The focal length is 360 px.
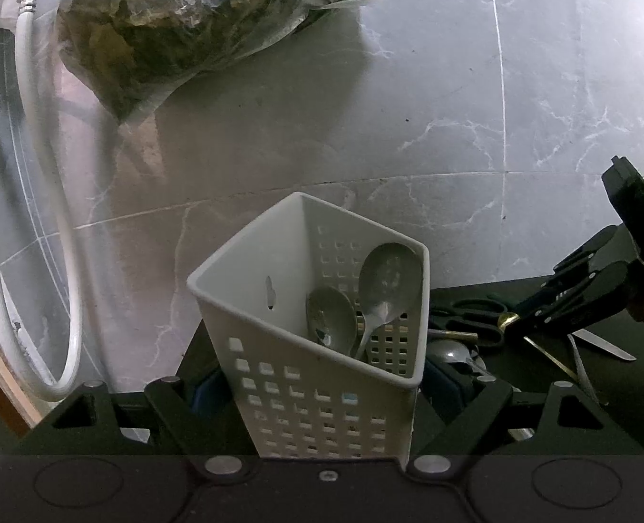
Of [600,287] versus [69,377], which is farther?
[69,377]

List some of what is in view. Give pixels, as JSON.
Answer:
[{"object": "white caddy", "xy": [310, 330]}]

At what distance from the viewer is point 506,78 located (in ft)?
0.951

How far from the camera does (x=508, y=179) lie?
0.336 metres

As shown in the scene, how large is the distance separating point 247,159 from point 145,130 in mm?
122

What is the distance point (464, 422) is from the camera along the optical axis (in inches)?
2.86

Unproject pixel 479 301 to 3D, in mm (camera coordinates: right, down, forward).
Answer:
(170, 42, 356)

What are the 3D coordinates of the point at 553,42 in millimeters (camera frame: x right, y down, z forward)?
(245, -236, 263)

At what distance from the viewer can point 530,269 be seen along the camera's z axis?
1.247ft

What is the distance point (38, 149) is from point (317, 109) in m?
0.354

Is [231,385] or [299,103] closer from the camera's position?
[231,385]

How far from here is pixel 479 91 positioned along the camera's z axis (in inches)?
11.78

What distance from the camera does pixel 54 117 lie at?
321mm

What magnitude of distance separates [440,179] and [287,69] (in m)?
0.186

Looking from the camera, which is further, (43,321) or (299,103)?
(43,321)

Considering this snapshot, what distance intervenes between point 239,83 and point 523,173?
1.011ft

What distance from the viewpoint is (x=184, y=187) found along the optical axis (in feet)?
1.182

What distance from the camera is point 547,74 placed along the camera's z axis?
11.05 inches
